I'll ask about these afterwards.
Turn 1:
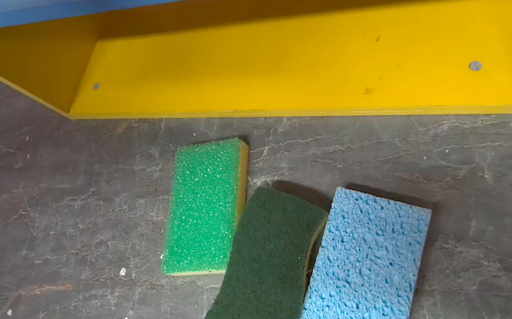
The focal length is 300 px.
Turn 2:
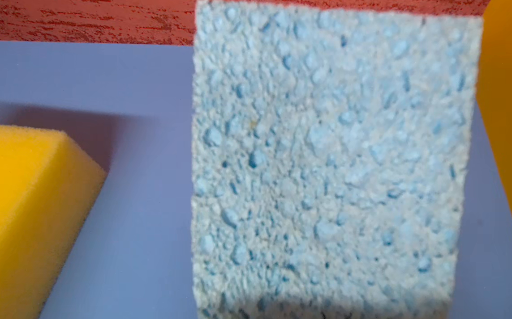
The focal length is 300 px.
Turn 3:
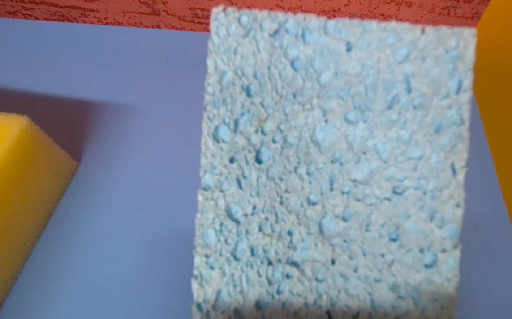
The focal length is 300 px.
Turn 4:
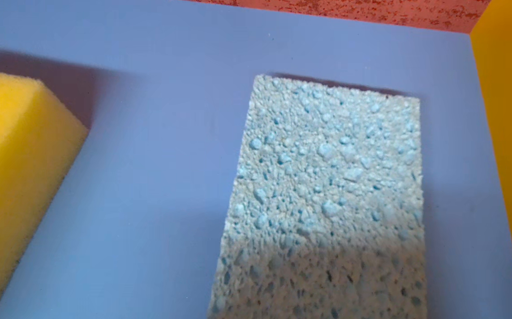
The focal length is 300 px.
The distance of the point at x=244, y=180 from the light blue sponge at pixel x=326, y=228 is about 3.6 cm.
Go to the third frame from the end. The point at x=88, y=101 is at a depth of 18.3 cm.
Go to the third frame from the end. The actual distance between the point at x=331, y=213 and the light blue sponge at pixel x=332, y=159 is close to 1.2 cm.
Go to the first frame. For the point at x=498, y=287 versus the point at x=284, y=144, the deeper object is the point at x=284, y=144.
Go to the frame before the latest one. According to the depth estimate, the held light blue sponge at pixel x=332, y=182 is 7.2 cm from the camera.
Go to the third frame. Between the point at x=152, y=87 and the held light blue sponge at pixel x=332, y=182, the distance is 12.2 cm.
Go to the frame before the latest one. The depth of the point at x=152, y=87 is 16.6 cm.
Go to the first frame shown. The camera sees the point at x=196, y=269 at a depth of 26.4 cm.
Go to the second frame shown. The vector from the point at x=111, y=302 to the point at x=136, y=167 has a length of 5.8 cm.
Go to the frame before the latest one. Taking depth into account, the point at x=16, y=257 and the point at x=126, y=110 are 7.0 cm apart.
